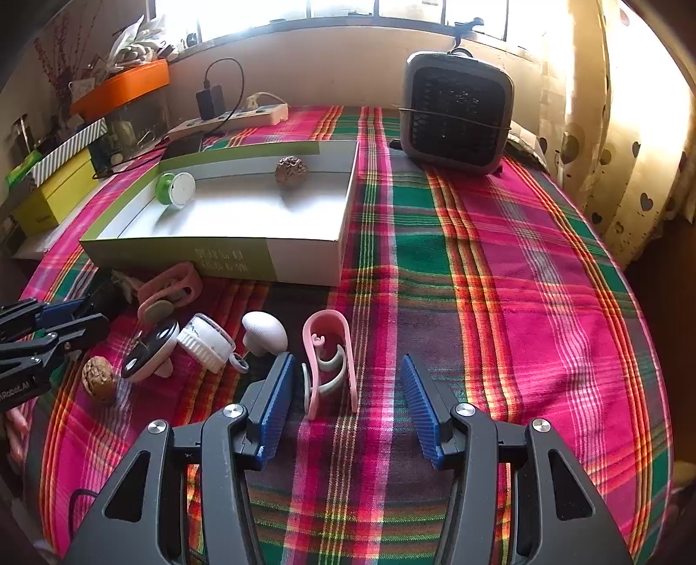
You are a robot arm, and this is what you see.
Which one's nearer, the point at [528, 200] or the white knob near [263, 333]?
The white knob near [263, 333].

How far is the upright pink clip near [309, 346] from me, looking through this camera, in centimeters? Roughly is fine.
12cm.

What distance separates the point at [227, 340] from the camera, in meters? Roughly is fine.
0.12m.

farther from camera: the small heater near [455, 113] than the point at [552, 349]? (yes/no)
Yes.

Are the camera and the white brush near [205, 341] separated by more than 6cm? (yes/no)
Yes.

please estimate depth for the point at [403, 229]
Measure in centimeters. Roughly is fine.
19cm.

